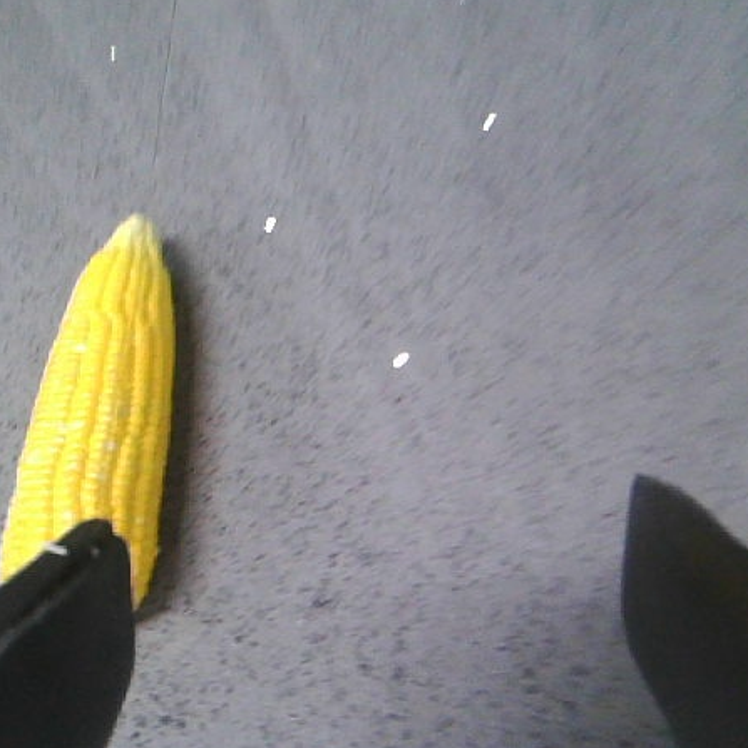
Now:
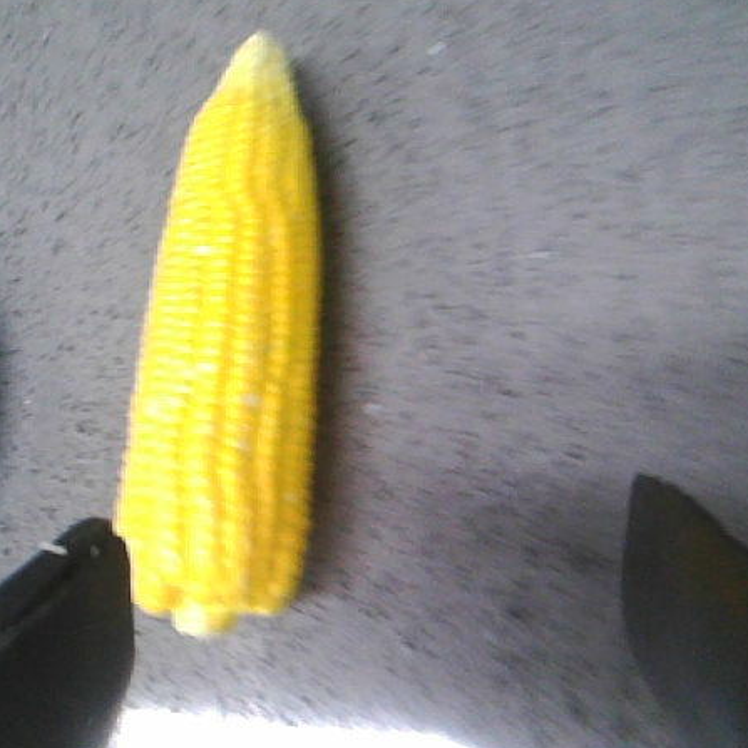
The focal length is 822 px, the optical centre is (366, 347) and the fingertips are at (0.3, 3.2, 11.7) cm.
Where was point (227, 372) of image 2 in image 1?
[92, 427]
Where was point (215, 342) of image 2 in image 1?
[84, 407]
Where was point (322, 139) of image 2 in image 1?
[183, 288]
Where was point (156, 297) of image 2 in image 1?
[42, 385]
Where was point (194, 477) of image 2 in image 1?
[62, 500]
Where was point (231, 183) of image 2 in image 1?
[105, 304]
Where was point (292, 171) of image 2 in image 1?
[153, 299]
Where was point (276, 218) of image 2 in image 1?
[139, 327]
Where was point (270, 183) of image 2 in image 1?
[135, 304]
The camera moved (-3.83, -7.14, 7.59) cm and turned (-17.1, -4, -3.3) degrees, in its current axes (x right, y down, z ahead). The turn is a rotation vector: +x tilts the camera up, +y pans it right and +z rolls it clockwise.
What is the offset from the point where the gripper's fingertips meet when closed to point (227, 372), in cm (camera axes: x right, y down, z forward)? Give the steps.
In image 1: (92, 427)
Lens distortion: small
With the camera's turn undone = (92, 427) rotated by (17.1, 4, 3.3) degrees = (153, 166)
Parallax in y = 166 - 372 = -206 px
Pixels from centre = 166 - 347 = -181 px
Depth = (focal length * move down - pixels from centre * move ahead) / parallax = (822 * (-7.14) - (-181) * 7.59) / (-206) = (-5869.08 - (-1373.79)) / (-206) = -4495.29 / (-206) = 21.8 cm
Right of the camera = (x - centre x) * depth / focal length = (227 - 366) * 21.8 / 822 = -3.7 cm
Down from the camera = (y - centre y) * depth / focal length = (372 - 347) * 21.8 / 822 = 0.7 cm
Offset = (right, down, depth) - fingertips = (-3.7, 0.7, 21.8) - (0.3, 3.2, 11.7) = (-4.0, -2.5, 10.1) cm
Between the fingers? no
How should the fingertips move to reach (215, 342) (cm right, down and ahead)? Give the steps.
In image 1: (84, 407)
Lens distortion: small
With the camera's turn undone = (84, 407) rotated by (17.1, 4, 3.3) degrees = (145, 145)
Parallax in y = 145 - 342 = -197 px
Pixels from centre = 145 - 347 = -202 px
Depth = (focal length * move down - pixels from centre * move ahead) / parallax = (822 * (-7.14) - (-202) * 7.59) / (-197) = (-5869.08 - (-1533.18)) / (-197) = -4335.9 / (-197) = 22.0 cm
Right of the camera = (x - centre x) * depth / focal length = (215 - 366) * 22.0 / 822 = -4.0 cm
Down from the camera = (y - centre y) * depth / focal length = (342 - 347) * 22.0 / 822 = -0.1 cm
Offset = (right, down, depth) - fingertips = (-4.0, -0.1, 22.0) - (0.3, 3.2, 11.7) = (-4.3, -3.3, 10.3) cm
Between the fingers? no
